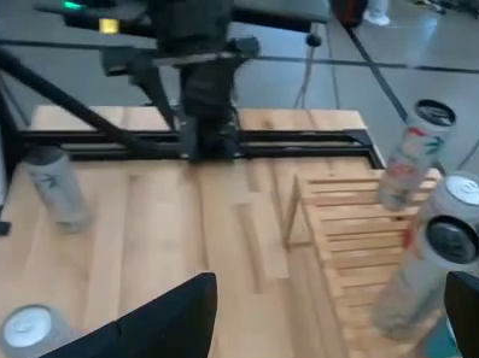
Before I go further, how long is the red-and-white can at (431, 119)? approx. 16.2 cm
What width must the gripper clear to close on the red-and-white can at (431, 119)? approx. 5.2 cm
